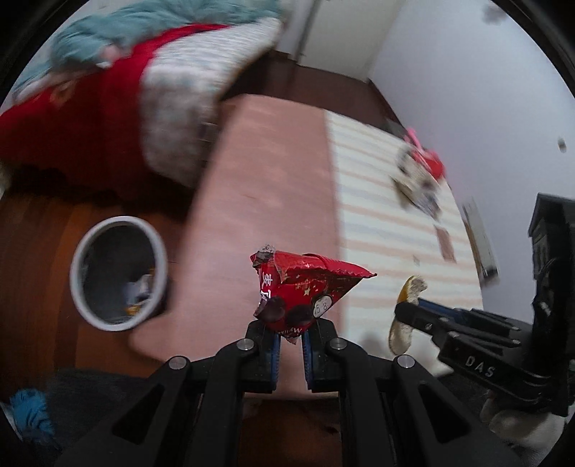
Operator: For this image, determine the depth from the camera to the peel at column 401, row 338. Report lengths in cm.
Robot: 19.1 cm
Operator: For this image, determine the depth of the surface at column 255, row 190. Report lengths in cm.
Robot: 31.1 cm
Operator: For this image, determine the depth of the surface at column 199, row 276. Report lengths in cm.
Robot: 23.6 cm
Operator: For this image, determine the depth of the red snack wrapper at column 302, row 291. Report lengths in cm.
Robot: 8.9 cm
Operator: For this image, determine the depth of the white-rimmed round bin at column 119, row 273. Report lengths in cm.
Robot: 48.2 cm
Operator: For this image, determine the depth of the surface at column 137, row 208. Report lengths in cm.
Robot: 68.2 cm
